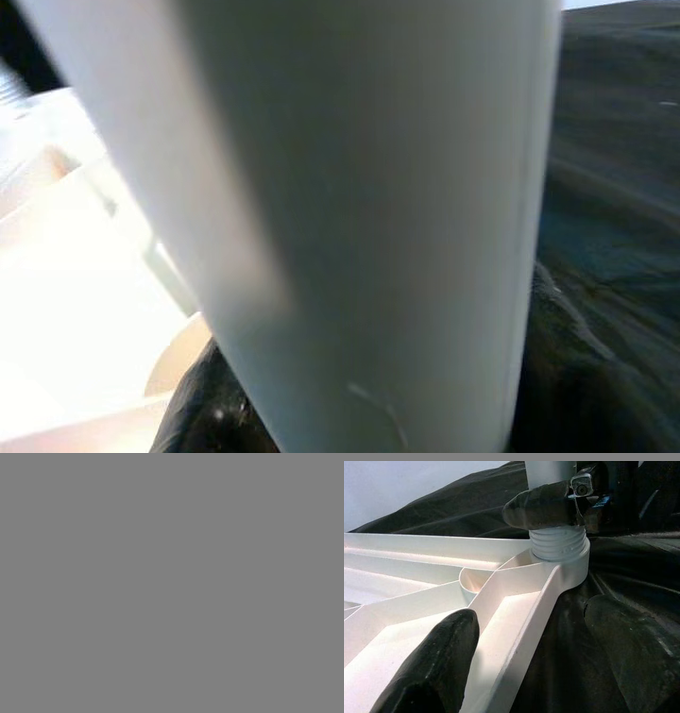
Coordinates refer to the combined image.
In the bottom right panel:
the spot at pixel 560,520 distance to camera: 13.6 cm
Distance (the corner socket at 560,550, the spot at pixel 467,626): 11.2 cm
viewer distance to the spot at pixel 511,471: 51.1 cm
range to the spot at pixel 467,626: 8.6 cm
